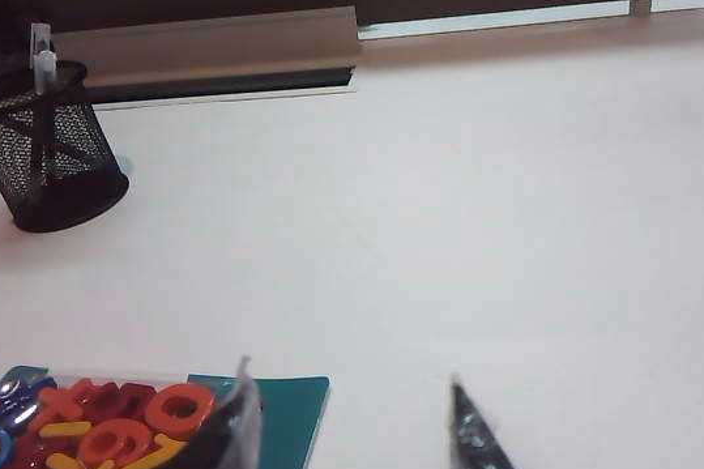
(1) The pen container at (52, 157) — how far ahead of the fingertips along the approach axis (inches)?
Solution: Approx. 11.5 inches
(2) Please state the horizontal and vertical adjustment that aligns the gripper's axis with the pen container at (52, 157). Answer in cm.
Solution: Left: 24.5 centimetres, down: 13.4 centimetres
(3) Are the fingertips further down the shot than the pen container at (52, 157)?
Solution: Yes
